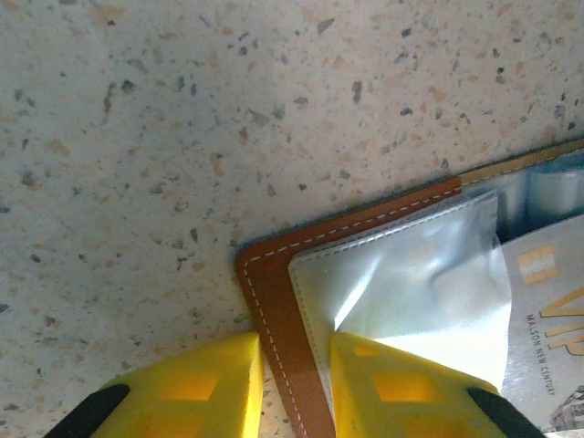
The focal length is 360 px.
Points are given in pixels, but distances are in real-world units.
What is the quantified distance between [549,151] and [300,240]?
0.226 ft

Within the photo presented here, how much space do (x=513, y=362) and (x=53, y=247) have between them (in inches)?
4.93

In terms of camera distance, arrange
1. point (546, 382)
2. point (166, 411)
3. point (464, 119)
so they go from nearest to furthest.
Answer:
point (166, 411) → point (464, 119) → point (546, 382)

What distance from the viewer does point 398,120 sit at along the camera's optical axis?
79 mm

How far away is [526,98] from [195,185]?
0.080m

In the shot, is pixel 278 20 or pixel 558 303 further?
pixel 558 303

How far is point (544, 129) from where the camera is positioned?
89 mm

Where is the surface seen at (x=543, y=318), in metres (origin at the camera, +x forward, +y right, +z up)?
(0.099, 0.071, -0.028)

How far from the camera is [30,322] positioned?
75 mm

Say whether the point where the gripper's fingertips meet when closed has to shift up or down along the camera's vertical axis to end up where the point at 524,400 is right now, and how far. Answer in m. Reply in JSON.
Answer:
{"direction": "down", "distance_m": 0.024}

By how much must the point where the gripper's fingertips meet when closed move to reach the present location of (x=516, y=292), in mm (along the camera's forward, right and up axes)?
(1, 59, 14)

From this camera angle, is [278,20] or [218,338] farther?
[218,338]

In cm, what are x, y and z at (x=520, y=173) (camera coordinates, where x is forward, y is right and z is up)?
(8.9, 5.8, 1.1)

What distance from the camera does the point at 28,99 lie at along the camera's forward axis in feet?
0.199

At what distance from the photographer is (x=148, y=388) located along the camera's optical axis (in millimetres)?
62

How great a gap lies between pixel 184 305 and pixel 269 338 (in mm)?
22

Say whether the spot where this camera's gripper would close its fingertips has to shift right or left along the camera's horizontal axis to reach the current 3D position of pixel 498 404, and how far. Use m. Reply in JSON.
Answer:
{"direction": "right", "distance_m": 0.032}

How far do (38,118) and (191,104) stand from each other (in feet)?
0.087

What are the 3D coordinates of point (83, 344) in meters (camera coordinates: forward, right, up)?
(0.080, -0.047, -0.029)

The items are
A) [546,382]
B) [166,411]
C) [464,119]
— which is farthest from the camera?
[546,382]

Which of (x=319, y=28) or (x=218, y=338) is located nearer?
(x=319, y=28)

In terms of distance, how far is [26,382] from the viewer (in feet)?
0.262

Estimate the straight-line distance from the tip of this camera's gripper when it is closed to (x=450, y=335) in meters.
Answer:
0.042

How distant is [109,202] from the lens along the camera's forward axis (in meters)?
0.070

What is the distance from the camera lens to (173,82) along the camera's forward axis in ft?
0.214

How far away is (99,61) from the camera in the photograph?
61 millimetres
